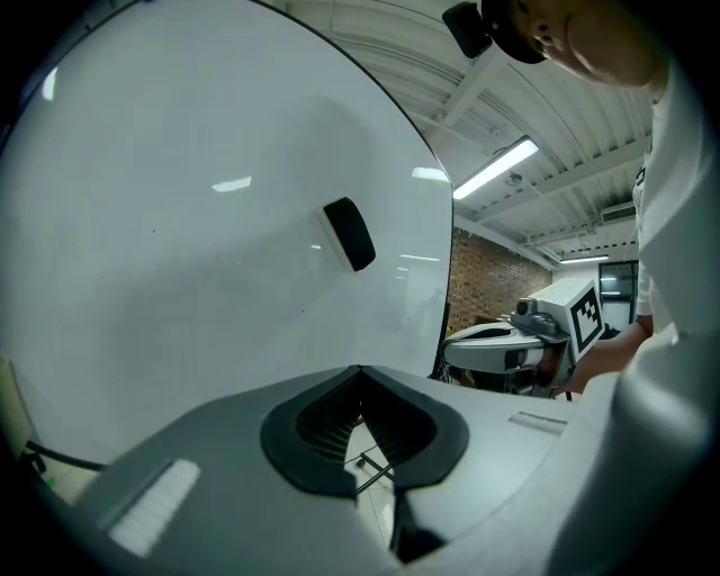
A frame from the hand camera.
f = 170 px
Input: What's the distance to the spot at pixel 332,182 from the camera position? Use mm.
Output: 259
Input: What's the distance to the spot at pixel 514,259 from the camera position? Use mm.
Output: 3630
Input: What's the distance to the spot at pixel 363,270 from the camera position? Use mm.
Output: 326
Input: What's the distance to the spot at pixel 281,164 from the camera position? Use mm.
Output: 197
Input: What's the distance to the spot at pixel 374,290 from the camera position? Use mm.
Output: 351
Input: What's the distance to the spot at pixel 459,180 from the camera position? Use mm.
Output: 2167
